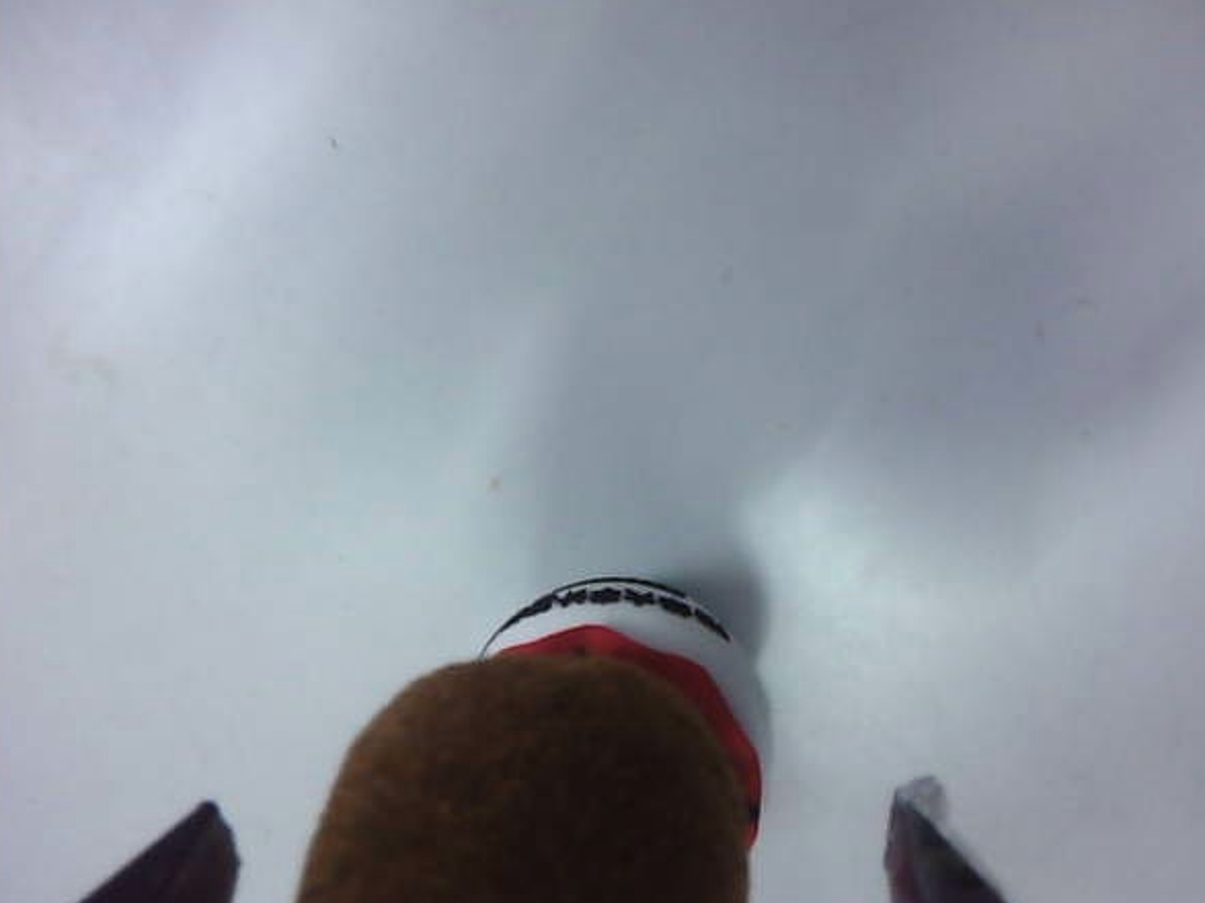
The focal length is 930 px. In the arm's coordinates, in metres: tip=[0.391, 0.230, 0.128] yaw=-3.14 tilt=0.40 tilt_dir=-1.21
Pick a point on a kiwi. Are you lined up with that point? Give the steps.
Kiwi: at (524, 801)
Going straight down, the gripper lands at: (558, 811)
Error right in the picture ≈ -0.002 m
Error up in the picture ≈ 0.003 m
Picture right, in the arm's axes = (cos(yaw), sin(yaw)) = (cos(-3.14), sin(-3.14)) = (-1.000, -0.002)
Picture up, in the arm's axes = (-sin(yaw), cos(yaw)) = (0.002, -1.000)
Move = error right × picture right + error up × picture up = -0.002 × (-1.000, -0.002) + 0.003 × (0.002, -1.000) = (0.002, -0.003) m
Goal = tip + move = (0.391, 0.230) + (0.002, -0.003) = (0.393, 0.227) m
Length of the move = √(0.002² + (-0.003)²) = 0.004 m
Lined up (within 0.02 m)? 0.004 < 0.02, so yes
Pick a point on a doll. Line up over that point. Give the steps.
Doll: at (731, 665)
Going straight down, the gripper lands at: (558, 811)
Error right in the picture ≈ 0.013 m
Error up in the picture ≈ -0.015 m, after correcting for the viewing angle (in raw pixels, the point is above the landing spot)
Picture right, in the arm's axes = (cos(yaw), sin(yaw)) = (cos(-3.14), sin(-3.14)) = (-1.000, -0.002)
Picture up, in the arm's axes = (-sin(yaw), cos(yaw)) = (0.002, -1.000)
Move = error right × picture right + error up × picture up = 0.013 × (-1.000, -0.002) + (-0.015) × (0.002, -1.000) = (-0.013, 0.015) m
Goal = tip + move = (0.391, 0.230) + (-0.013, 0.015) = (0.378, 0.245) m
Length of the move = √((-0.013)² + 0.015²) = 0.01985 m
Lined up before the move (within 0.02 m)? 0.01985 < 0.02, so yes
